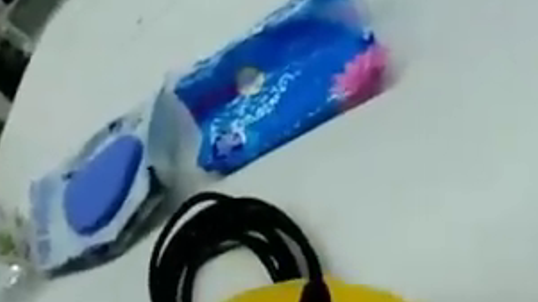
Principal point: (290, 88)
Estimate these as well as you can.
Operator: Give three numbers, x, y, z, in mm: the position of the pink flower relative to the camera, with axes x right, y down, z forward.
Robot: (31, -12, 201)
Operator: What are the camera-frame x, y, z coordinates of the blue tissue pack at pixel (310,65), in mm? The axes are x right, y down, z forward.
Robot: (3, -23, 227)
